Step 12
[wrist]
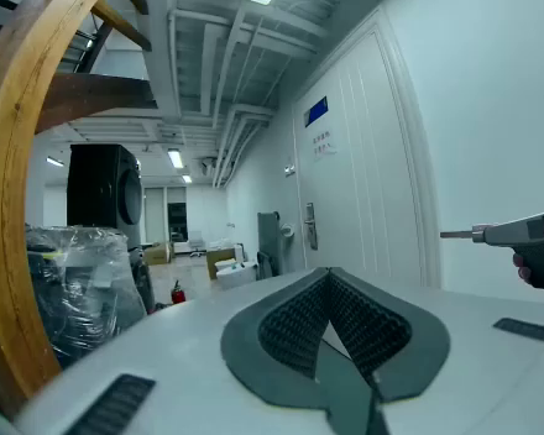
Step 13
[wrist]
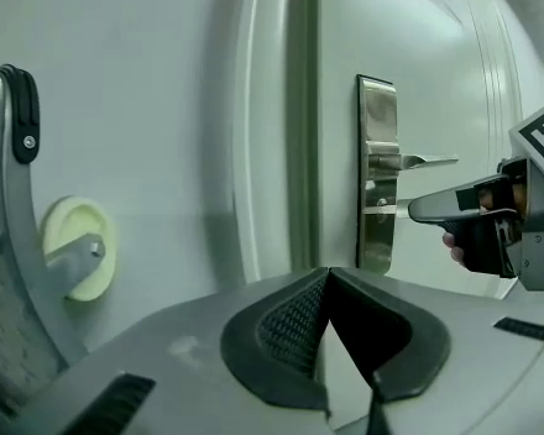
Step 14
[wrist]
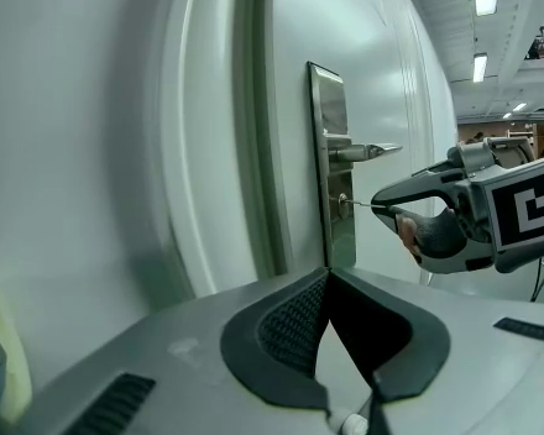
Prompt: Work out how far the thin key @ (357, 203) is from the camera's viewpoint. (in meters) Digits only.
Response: 0.29

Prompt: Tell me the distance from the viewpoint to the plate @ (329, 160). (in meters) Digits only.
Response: 0.22

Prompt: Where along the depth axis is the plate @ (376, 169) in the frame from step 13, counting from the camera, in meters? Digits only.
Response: 0.23

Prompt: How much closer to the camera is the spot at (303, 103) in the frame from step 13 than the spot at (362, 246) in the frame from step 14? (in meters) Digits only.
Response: 0.12

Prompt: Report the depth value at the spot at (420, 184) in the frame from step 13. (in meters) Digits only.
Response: 0.26

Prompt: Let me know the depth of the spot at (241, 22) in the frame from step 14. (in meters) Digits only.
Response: 0.14

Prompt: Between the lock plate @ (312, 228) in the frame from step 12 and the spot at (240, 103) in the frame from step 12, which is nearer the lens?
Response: lock plate @ (312, 228) in the frame from step 12

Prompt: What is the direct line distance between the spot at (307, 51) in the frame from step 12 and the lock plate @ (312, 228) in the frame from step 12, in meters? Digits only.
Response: 1.38

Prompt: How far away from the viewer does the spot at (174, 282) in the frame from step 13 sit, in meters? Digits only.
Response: 0.28

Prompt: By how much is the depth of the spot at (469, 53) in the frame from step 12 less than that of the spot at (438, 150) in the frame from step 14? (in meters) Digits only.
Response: 0.55

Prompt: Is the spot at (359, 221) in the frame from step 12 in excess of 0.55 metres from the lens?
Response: yes

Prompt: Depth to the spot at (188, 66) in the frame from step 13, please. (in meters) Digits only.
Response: 0.20

